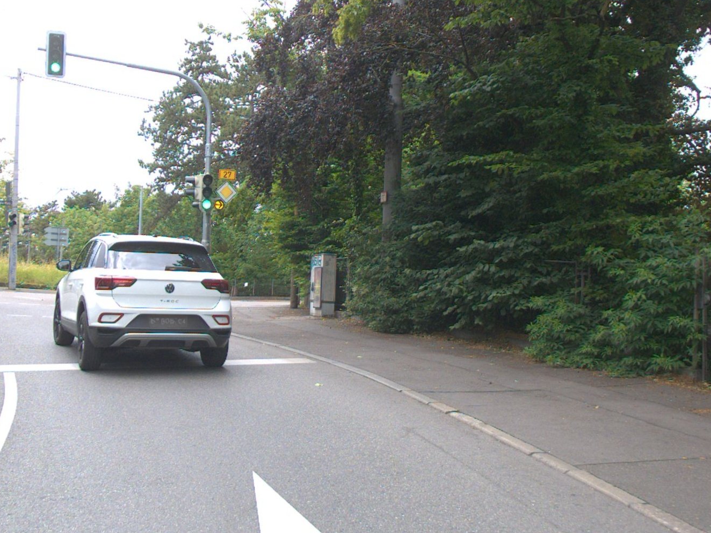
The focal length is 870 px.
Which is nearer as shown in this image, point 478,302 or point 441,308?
point 478,302

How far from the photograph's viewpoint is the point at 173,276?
9.44 metres

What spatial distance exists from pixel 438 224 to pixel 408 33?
289 cm

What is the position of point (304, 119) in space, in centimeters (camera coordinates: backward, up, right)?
(-1531, 249, -90)

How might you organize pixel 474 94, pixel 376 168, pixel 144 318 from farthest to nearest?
pixel 376 168, pixel 474 94, pixel 144 318

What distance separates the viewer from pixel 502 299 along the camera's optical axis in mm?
12767

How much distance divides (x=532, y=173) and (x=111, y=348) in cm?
668

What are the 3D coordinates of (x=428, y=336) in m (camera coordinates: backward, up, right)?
(-15.03, -1.15, 1.25)

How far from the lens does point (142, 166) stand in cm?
5798

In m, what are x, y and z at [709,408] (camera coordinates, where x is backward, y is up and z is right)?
(-8.71, -1.32, 3.45)

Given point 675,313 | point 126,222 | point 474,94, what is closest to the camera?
point 675,313

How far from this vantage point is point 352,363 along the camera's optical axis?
1132 centimetres

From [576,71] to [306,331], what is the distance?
679 centimetres

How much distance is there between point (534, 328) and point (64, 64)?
12.7 meters

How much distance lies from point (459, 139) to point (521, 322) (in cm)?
329

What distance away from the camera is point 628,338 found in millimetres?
10811

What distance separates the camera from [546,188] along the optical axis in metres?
13.0

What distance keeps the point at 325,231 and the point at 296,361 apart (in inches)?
391

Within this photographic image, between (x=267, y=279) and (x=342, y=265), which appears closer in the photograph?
(x=342, y=265)

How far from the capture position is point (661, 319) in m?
10.6

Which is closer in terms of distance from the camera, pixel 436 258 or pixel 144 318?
pixel 144 318

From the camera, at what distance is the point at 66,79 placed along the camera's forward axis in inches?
770

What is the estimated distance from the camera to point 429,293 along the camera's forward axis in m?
14.6
